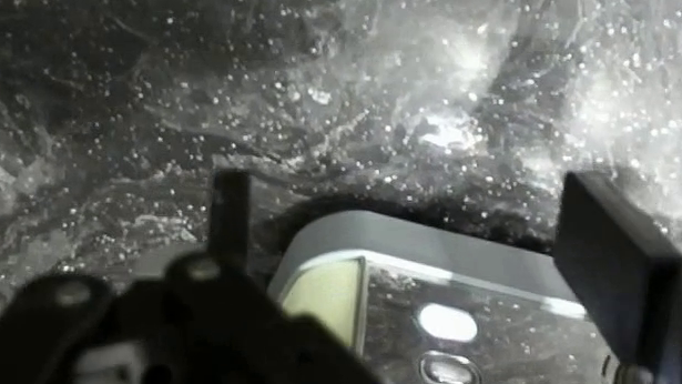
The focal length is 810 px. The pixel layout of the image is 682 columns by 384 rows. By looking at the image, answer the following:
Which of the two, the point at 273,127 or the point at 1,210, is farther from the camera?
the point at 1,210

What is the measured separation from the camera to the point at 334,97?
0.823ft

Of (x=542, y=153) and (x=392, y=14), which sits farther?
(x=542, y=153)

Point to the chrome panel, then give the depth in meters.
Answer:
(480,345), 0.250 meters

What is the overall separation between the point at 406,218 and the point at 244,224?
0.485 feet

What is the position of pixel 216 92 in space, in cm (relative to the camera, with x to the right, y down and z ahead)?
(-3.9, -3.1, 25.2)

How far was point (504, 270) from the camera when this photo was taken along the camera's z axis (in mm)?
269

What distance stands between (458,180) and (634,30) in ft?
0.231

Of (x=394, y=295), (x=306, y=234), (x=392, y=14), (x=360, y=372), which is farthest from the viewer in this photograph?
(x=306, y=234)

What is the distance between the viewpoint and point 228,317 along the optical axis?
108mm

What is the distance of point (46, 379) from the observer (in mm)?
95

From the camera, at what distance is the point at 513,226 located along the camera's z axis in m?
0.282

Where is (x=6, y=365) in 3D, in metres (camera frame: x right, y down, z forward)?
(-0.041, 0.021, 0.097)

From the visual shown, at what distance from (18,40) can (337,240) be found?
0.390ft

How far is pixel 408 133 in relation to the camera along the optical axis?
258 mm

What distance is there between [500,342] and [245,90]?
4.24 inches

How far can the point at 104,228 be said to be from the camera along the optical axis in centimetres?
29.4

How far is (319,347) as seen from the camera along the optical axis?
0.322 ft
